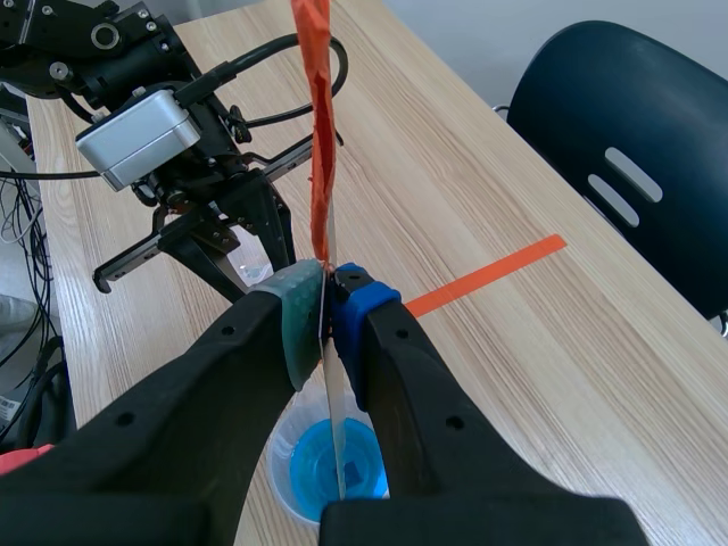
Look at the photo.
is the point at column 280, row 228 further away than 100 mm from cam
yep
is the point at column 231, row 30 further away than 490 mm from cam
yep
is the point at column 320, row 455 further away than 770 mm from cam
nope
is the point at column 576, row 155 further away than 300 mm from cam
yep
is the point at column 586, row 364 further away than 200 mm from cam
yep
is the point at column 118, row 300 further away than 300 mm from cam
yep
